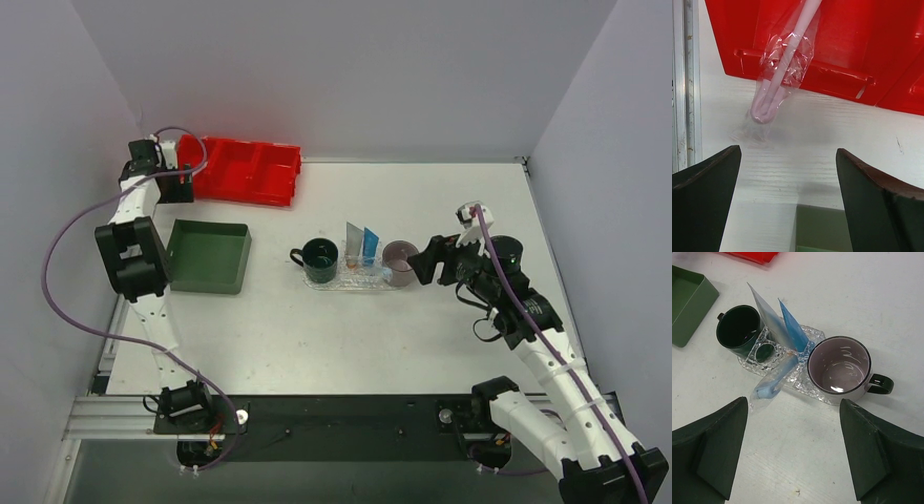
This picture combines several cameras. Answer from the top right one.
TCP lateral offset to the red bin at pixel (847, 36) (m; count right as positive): 0.050
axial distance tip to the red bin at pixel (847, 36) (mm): 93
